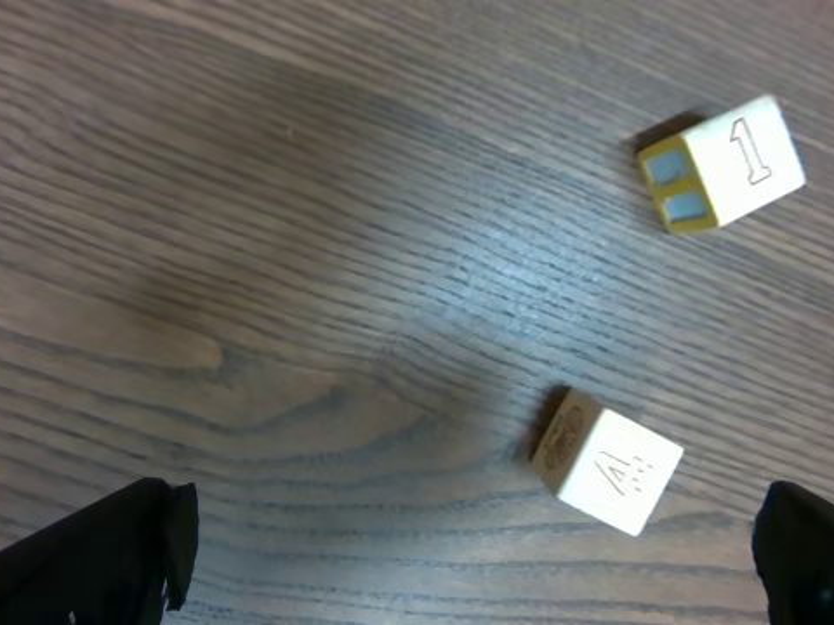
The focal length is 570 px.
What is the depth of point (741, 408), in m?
0.202
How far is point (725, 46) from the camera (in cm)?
19.2
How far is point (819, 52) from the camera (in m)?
0.197
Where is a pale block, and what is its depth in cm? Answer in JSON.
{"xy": [603, 460], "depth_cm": 16.4}
